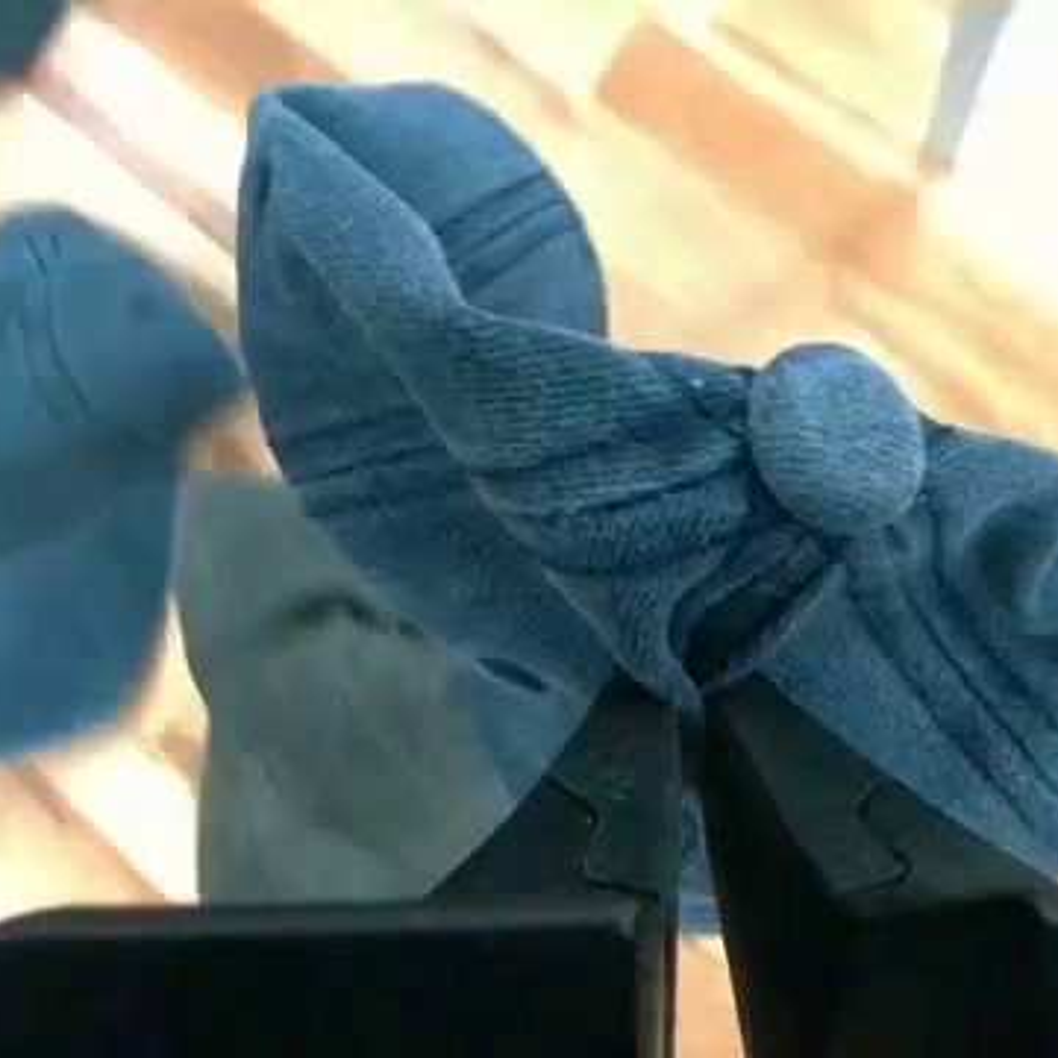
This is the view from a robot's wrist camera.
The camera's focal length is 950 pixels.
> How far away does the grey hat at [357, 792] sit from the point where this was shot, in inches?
Roughly 12.7 in from the viewpoint.
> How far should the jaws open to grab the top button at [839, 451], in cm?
Around 1.9 cm across.
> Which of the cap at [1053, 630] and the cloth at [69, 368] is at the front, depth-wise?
It looks like the cap is nearer.
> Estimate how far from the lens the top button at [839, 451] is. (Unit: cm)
9.9 cm.
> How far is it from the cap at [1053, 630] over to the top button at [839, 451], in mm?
Best guess: 37 mm.
